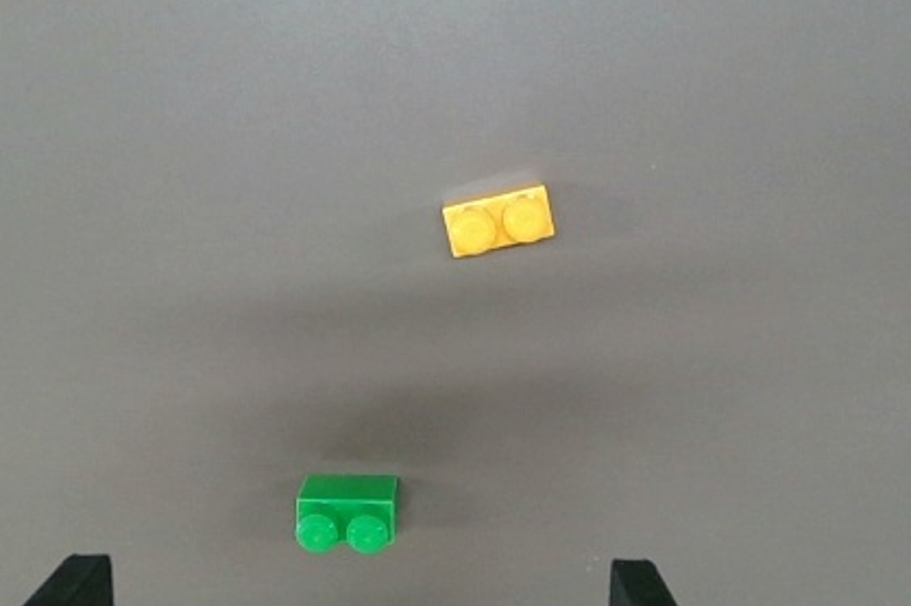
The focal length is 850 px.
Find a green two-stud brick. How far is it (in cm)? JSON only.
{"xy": [351, 511], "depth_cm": 53.5}
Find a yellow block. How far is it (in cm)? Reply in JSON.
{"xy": [506, 219], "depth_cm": 49.1}
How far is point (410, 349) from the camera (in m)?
0.555
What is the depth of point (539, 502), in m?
0.572
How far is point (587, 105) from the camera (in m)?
0.524
